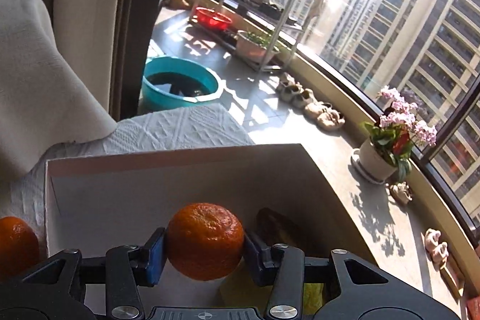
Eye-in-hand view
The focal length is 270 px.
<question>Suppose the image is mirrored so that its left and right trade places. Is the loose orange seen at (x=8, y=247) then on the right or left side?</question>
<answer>right</answer>
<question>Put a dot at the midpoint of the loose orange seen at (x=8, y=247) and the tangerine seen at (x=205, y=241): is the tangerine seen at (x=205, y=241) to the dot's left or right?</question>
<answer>right</answer>
